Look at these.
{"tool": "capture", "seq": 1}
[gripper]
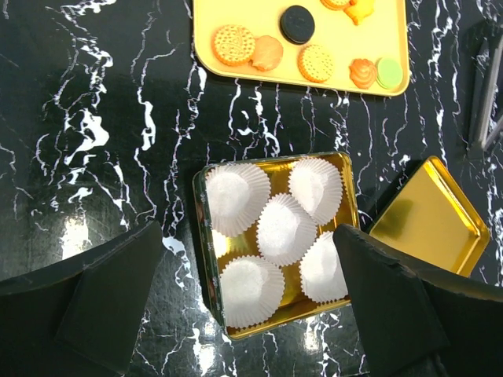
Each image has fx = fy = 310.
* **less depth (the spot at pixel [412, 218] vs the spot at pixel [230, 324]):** the spot at pixel [230, 324]
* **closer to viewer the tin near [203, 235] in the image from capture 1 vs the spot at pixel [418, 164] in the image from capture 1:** the tin near [203, 235] in the image from capture 1
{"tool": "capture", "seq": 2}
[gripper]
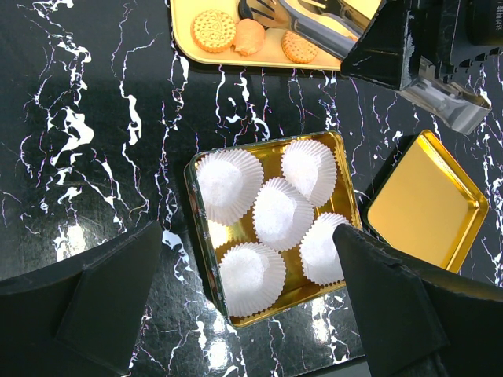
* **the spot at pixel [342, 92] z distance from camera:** 0.408 metres
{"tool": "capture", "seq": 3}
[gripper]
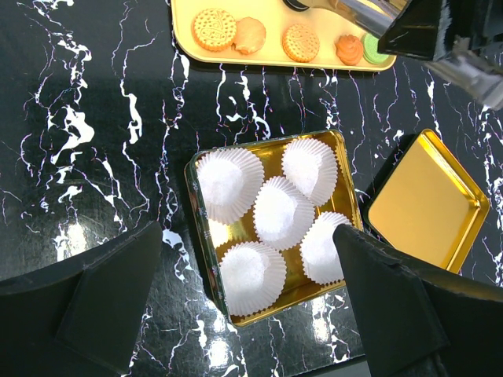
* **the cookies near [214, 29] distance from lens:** 0.333 metres
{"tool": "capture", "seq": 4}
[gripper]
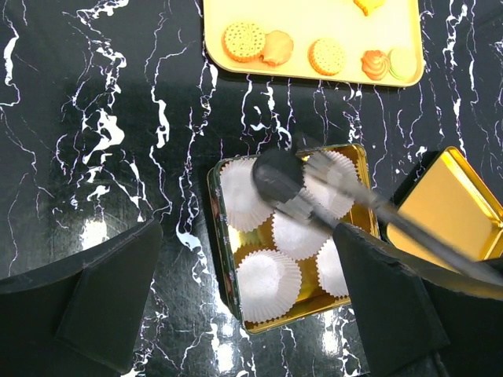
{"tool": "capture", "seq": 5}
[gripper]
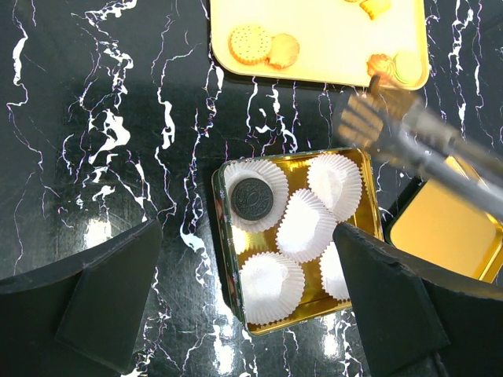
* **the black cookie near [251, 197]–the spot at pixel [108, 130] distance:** 0.163 metres
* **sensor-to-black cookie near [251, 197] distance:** 0.328 metres
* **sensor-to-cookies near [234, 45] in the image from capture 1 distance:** 0.342 metres
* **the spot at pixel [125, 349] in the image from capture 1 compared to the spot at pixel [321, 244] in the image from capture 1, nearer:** the spot at pixel [125, 349] in the image from capture 1
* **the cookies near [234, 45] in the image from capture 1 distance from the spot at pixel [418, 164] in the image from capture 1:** 0.311 metres
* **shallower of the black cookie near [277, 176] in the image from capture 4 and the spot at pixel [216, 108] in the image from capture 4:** the black cookie near [277, 176] in the image from capture 4
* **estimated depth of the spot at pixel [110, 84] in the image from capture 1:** 0.312 metres
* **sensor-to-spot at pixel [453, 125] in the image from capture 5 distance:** 0.450 metres
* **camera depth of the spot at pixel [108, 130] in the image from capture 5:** 0.312 metres
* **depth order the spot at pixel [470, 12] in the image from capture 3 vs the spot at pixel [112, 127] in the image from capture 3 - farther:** the spot at pixel [112, 127] in the image from capture 3
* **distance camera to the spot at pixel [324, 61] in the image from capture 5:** 0.389 metres
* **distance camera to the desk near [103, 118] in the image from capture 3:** 0.305 metres
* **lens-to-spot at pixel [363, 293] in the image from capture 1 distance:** 0.115 metres
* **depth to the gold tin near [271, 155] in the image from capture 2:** 0.330 metres
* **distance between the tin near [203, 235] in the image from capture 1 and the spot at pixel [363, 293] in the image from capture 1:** 0.221 metres
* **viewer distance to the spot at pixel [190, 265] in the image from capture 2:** 0.324 metres
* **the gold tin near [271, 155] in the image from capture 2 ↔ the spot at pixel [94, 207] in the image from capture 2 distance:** 0.185 metres
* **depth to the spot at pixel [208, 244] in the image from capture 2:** 0.288 metres
